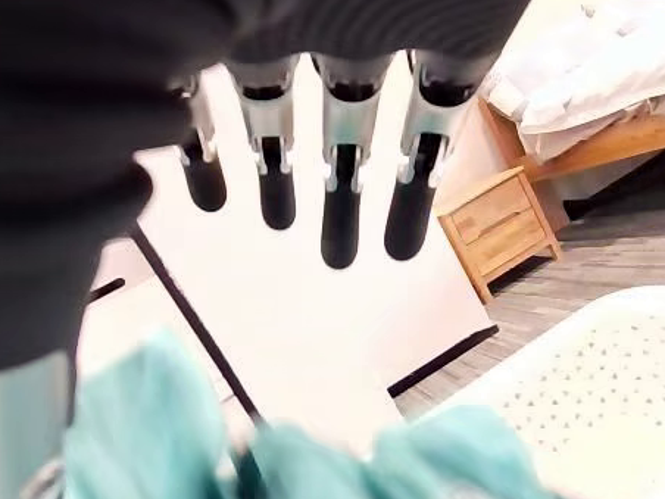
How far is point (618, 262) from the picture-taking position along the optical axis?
1431 millimetres

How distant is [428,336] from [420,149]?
1.47 metres

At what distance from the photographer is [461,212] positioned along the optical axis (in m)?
1.68

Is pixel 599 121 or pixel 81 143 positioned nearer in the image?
pixel 81 143

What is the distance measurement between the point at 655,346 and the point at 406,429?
0.21 metres

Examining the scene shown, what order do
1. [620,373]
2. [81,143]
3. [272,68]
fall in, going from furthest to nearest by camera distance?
[620,373], [272,68], [81,143]

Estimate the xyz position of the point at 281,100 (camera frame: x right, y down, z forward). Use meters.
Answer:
(-0.016, -0.046, 0.151)

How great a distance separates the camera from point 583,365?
0.31 meters

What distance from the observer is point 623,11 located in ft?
6.25

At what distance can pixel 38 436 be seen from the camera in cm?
8.6

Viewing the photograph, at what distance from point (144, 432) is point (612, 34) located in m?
2.22

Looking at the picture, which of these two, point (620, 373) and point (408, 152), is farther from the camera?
point (620, 373)

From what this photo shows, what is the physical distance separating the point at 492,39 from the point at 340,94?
52 mm

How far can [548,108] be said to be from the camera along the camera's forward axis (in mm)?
1642

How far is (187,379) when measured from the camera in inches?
5.97

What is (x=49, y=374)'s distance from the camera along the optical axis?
8.3 cm

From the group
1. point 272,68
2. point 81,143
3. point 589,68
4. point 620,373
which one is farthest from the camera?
point 589,68

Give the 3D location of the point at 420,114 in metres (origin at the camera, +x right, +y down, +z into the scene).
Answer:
(0.025, -0.037, 0.134)

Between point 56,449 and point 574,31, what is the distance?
7.179 feet

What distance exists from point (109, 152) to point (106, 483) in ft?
0.34

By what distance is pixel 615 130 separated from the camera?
158.0 cm

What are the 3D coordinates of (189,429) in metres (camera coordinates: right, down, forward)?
(-0.044, 0.055, 0.136)

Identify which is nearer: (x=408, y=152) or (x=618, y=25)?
(x=408, y=152)
